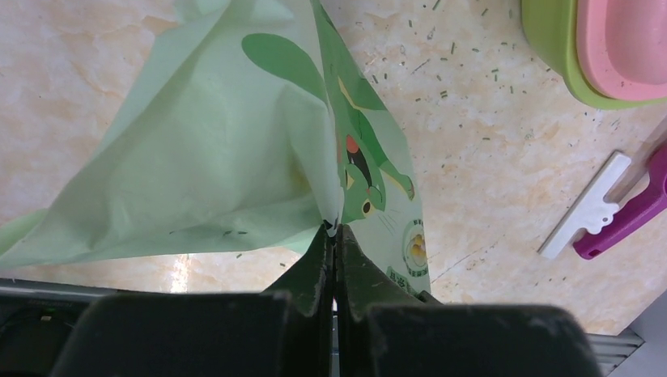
Question: What's the depth of the spot at pixel (606, 222) in this frame?
Answer: 16.2 in.

Question: The spot at pixel (77, 49) or the spot at pixel (507, 180): which one is nearer the camera?
Answer: The spot at pixel (77, 49).

Question: what depth is the spot at pixel (16, 68) at
Answer: 9.0 in.

Question: Depth of the spot at pixel (571, 135) from the viewer?
Answer: 14.1 in.

Question: Estimate depth: the spot at pixel (524, 133).
Answer: 13.5 in.

Question: So how far away from us is the spot at pixel (431, 137) in this picture?
Answer: 12.7 in.

